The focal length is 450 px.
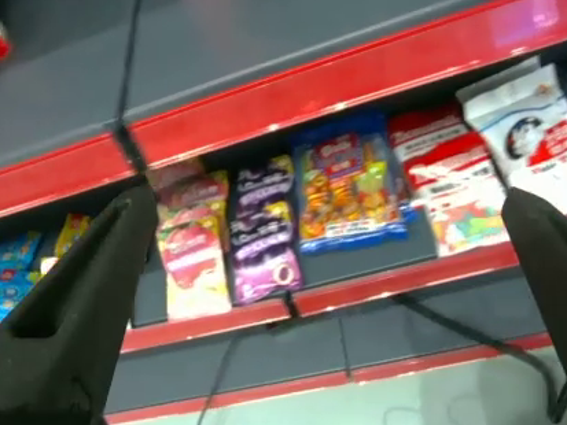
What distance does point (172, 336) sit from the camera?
0.79 metres

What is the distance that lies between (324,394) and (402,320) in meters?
0.28

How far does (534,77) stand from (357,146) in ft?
0.92

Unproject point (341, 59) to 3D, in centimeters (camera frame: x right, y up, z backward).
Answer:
(4.1, 10.8, -32.2)

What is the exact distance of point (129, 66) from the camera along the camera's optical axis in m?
0.41

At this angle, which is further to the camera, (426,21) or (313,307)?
(313,307)

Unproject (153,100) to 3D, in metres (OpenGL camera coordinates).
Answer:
(-0.103, 0.088, -0.364)

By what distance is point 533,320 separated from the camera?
0.94 m

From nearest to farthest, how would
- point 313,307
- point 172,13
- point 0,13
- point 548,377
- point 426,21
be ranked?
point 426,21 → point 172,13 → point 0,13 → point 313,307 → point 548,377

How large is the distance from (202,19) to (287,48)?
0.11m

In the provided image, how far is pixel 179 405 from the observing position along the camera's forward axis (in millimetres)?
1114

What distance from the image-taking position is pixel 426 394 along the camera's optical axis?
102.9cm

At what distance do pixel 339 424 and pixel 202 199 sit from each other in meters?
0.64

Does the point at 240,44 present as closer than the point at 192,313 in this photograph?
Yes

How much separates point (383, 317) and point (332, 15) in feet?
2.67

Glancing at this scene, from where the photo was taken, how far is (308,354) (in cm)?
105.2

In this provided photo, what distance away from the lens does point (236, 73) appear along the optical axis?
0.34 metres

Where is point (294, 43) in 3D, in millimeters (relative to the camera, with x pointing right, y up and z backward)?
(8, 126, -339)

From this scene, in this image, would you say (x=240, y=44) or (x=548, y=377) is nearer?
(x=240, y=44)

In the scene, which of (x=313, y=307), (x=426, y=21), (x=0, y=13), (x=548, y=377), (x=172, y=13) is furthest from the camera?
(x=548, y=377)

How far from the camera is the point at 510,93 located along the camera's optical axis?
2.208 feet

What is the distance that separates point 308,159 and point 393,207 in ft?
0.57

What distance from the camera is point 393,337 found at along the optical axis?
1.01 metres
